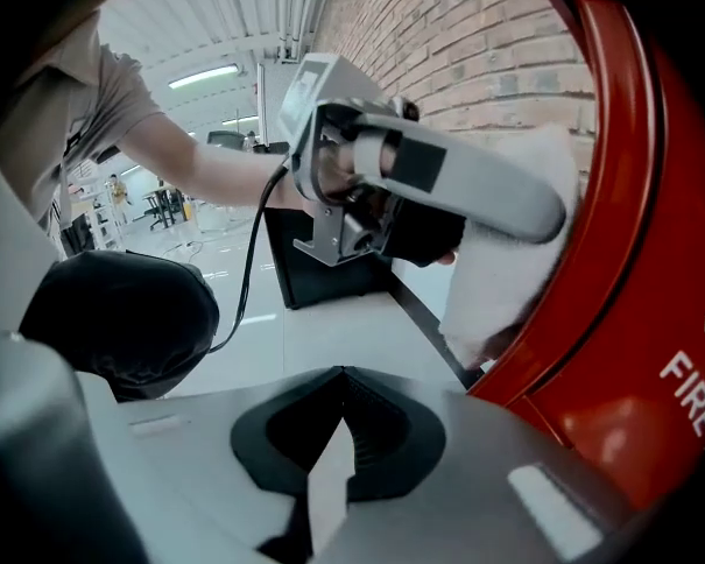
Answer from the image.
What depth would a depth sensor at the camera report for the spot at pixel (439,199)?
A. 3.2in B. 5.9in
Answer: A. 3.2in
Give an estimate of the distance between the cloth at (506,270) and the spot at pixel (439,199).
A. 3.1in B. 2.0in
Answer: B. 2.0in
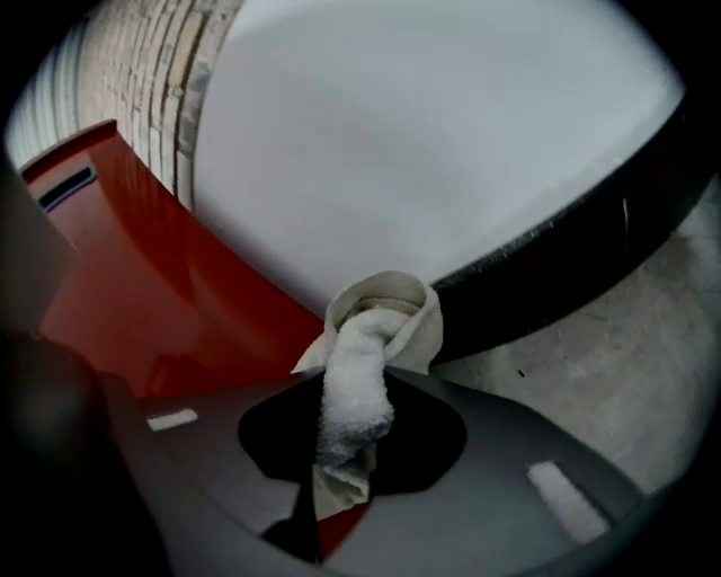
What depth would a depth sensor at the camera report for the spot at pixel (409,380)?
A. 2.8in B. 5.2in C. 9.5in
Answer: A. 2.8in
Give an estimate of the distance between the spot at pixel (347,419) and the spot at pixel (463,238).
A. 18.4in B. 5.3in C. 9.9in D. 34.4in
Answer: B. 5.3in
